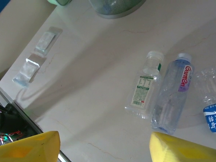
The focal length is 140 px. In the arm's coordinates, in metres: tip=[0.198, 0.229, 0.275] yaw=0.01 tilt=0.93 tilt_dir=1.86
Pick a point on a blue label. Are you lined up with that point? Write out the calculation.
Blue label: pixel (214, 118)
Where the gripper would land, going straight down: (144, 147)
Error right in the image ≈ 0.129 m
Error up in the image ≈ 0.045 m
Image right, in the arm's axes = (cos(yaw), sin(yaw)) = (cos(0.01), sin(0.01)) = (1.000, 0.010)
Image up, in the arm's axes = (-sin(yaw), cos(yaw)) = (-0.010, 1.000)
Move = error right * image right + error up * image up = 0.129 * (1.000, 0.010) + 0.045 * (-0.010, 1.000) = (0.129, 0.046) m
Target = tip + move = (0.198, 0.229) + (0.129, 0.046) = (0.327, 0.275) m
Length of the move = sqrt(0.129^2 + 0.046^2) = 0.137 m
Lined up (within 0.02 m)? 0.137 >= 0.02, so no
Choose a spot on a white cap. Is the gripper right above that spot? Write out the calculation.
White cap: pixel (184, 56)
Where the gripper would land, going straight down: (144, 147)
Error right in the image ≈ 0.112 m
Error up in the image ≈ 0.185 m
Image right, in the arm's axes = (cos(yaw), sin(yaw)) = (cos(0.01), sin(0.01)) = (1.000, 0.010)
Image up, in the arm's axes = (-sin(yaw), cos(yaw)) = (-0.010, 1.000)
Move = error right * image right + error up * image up = 0.112 * (1.000, 0.010) + 0.185 * (-0.010, 1.000) = (0.110, 0.186) m
Target = tip + move = (0.198, 0.229) + (0.110, 0.186) = (0.308, 0.415) m
Length of the move = sqrt(0.110^2 + 0.186^2) = 0.216 m
Lined up (within 0.02 m)? 0.216 >= 0.02, so no
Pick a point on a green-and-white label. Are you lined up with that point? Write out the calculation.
Green-and-white label: pixel (145, 85)
Where the gripper would land, going straight down: (144, 147)
Error right in the image ≈ 0.021 m
Error up in the image ≈ 0.123 m
Image right, in the arm's axes = (cos(yaw), sin(yaw)) = (cos(0.01), sin(0.01)) = (1.000, 0.010)
Image up, in the arm's axes = (-sin(yaw), cos(yaw)) = (-0.010, 1.000)
Move = error right * image right + error up * image up = 0.021 * (1.000, 0.010) + 0.123 * (-0.010, 1.000) = (0.020, 0.123) m
Target = tip + move = (0.198, 0.229) + (0.020, 0.123) = (0.218, 0.352) m
Length of the move = sqrt(0.020^2 + 0.123^2) = 0.125 m
Lined up (within 0.02 m)? 0.125 >= 0.02, so no
